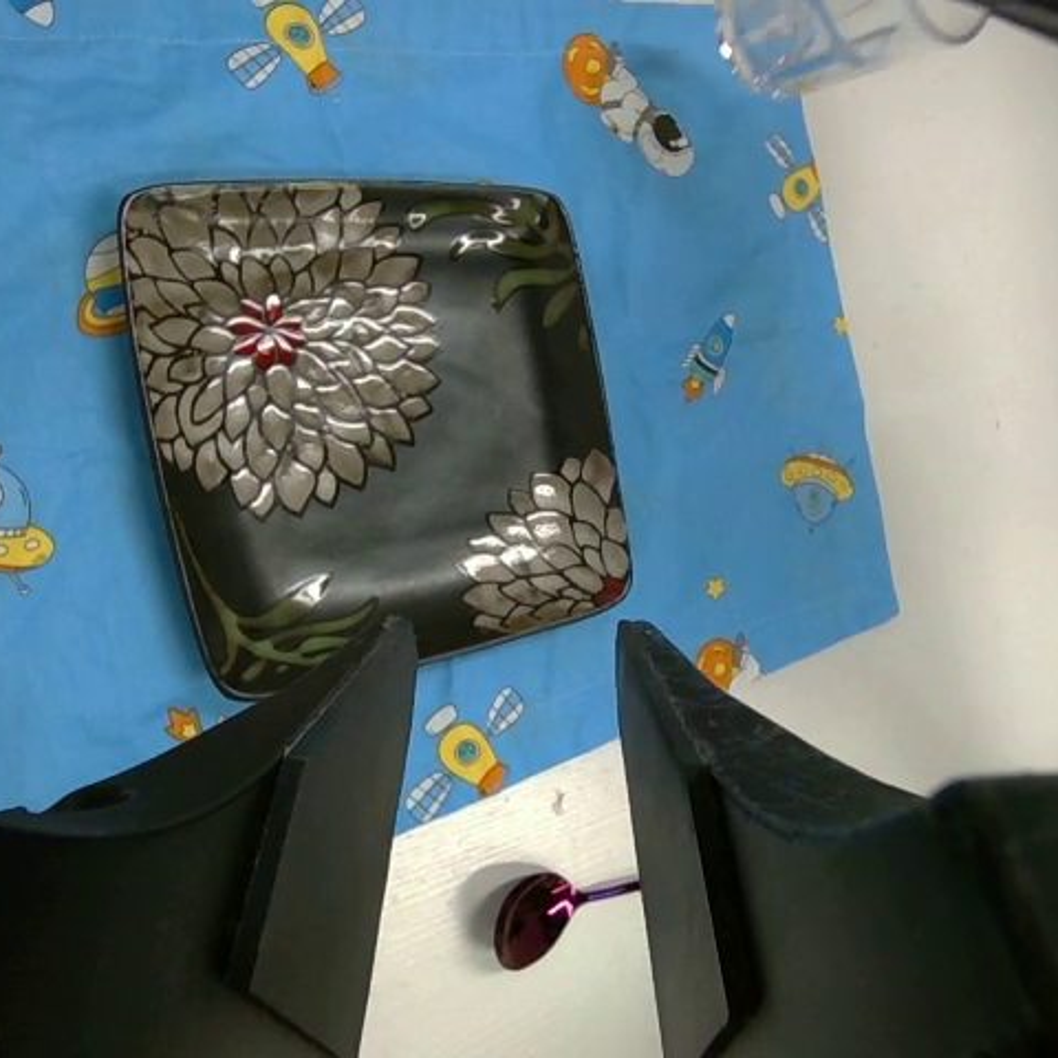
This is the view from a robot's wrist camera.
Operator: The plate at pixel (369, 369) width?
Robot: The real width of the plate at pixel (369, 369) is roughly 192 millimetres.
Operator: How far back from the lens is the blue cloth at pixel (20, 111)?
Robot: The blue cloth at pixel (20, 111) sits 304 millimetres from the camera.
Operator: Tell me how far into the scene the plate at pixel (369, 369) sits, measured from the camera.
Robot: The plate at pixel (369, 369) lies at roughly 354 millimetres from the camera.
